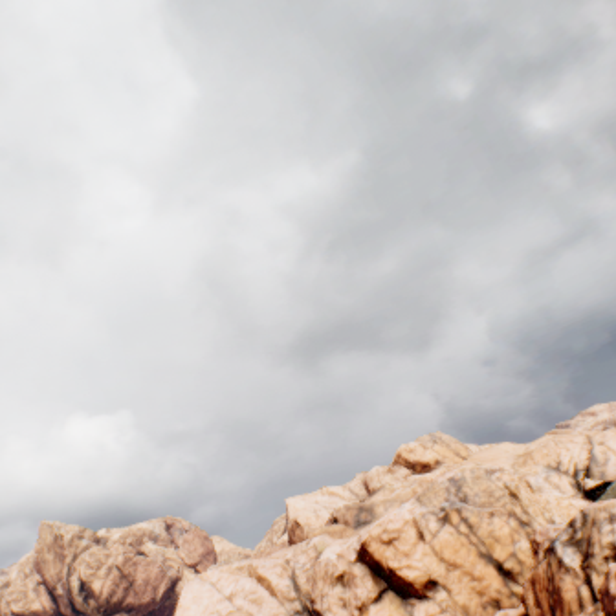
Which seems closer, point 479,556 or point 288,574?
point 479,556

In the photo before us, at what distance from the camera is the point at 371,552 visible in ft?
209

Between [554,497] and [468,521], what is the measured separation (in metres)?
14.4

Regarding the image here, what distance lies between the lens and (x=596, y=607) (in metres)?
35.3

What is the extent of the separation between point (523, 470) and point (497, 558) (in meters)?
17.5

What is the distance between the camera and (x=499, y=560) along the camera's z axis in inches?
2398

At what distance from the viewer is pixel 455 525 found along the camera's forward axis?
63082 millimetres

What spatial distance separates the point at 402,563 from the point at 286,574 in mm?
17201

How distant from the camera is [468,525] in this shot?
2475 inches

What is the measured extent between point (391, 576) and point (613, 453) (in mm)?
36639

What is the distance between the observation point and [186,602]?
71100 millimetres

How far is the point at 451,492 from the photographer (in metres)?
66.6

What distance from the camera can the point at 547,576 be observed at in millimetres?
45006

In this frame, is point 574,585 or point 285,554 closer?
point 574,585

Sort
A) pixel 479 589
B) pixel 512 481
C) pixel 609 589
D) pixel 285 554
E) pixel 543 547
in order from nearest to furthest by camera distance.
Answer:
pixel 609 589
pixel 543 547
pixel 479 589
pixel 512 481
pixel 285 554

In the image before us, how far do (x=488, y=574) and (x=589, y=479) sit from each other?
78.8ft

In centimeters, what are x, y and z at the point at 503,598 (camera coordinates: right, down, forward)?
(2006, 3031, 5924)

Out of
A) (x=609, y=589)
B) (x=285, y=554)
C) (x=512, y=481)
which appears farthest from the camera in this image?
(x=285, y=554)

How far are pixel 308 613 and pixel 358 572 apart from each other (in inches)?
377

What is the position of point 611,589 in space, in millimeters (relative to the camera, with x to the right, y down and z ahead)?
(12247, 11531, 23290)

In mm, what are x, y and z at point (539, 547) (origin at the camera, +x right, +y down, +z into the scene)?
(19949, 20952, 49779)

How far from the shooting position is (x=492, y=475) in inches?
2687

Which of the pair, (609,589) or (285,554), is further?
(285,554)
